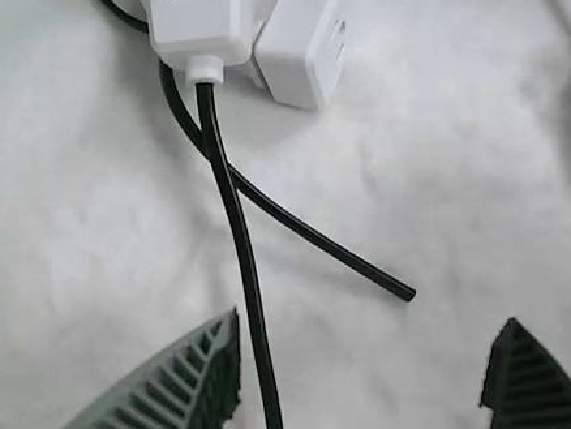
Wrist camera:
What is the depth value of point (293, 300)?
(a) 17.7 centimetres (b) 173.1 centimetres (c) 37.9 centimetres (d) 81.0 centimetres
a

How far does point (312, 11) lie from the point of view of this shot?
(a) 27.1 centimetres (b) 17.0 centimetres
b

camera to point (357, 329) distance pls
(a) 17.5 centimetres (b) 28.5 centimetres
a

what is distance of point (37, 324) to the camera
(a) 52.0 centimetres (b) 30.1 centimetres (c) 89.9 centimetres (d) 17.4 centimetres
d

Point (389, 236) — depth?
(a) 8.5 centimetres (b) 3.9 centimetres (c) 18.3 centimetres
c

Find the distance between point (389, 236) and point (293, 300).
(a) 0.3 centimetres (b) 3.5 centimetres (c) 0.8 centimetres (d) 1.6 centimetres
b

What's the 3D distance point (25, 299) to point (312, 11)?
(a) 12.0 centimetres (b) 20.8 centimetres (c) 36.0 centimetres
a

